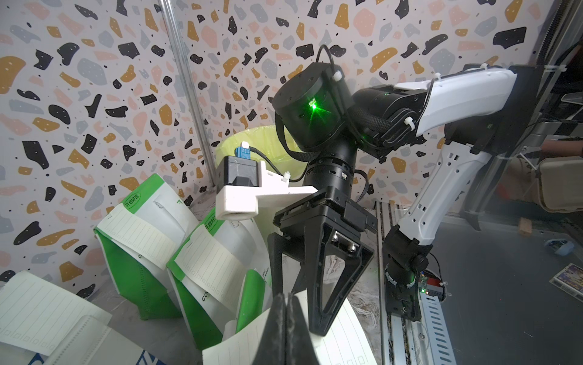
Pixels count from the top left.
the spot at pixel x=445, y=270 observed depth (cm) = 55.0
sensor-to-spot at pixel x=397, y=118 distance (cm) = 22.5
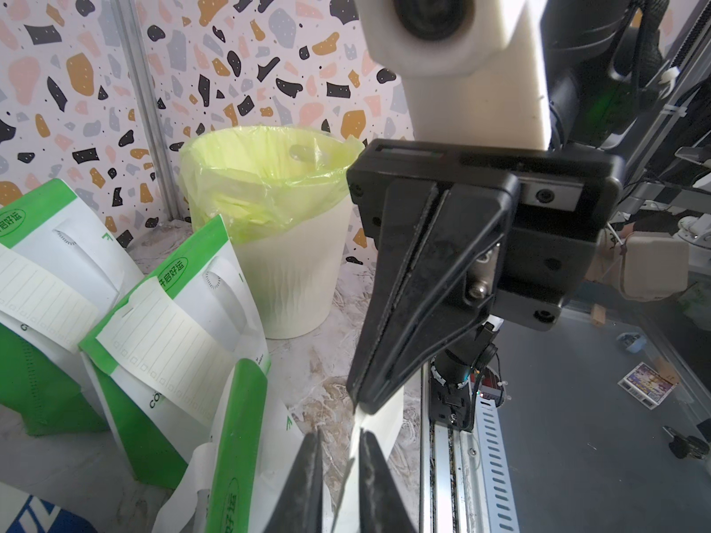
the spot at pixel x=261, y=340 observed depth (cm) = 44.5
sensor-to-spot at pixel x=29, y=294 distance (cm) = 30.3
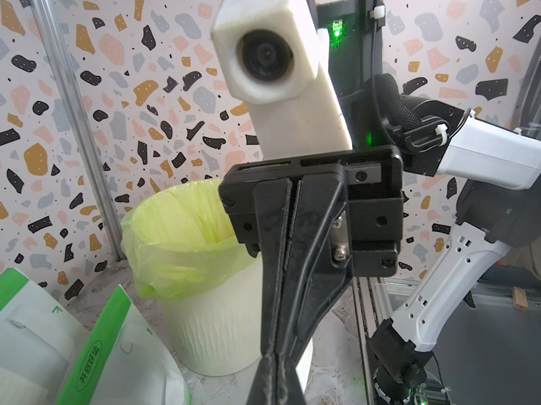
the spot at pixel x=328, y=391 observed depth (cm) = 49.6
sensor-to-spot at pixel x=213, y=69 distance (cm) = 63.8
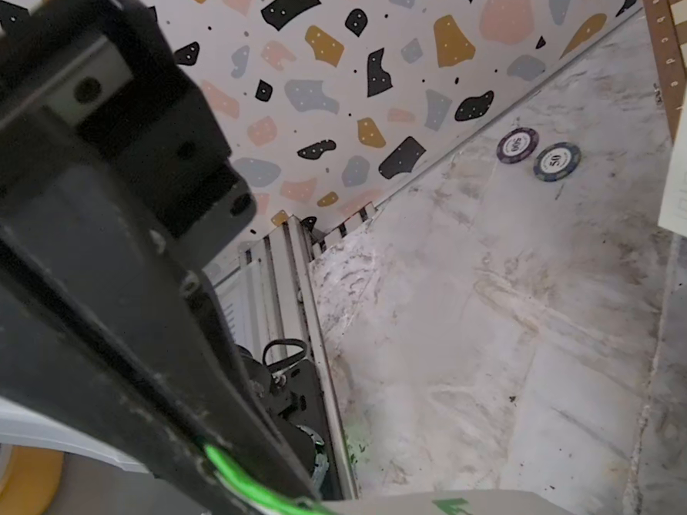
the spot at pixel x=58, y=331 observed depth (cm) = 9.6
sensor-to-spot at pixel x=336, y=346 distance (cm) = 48.7
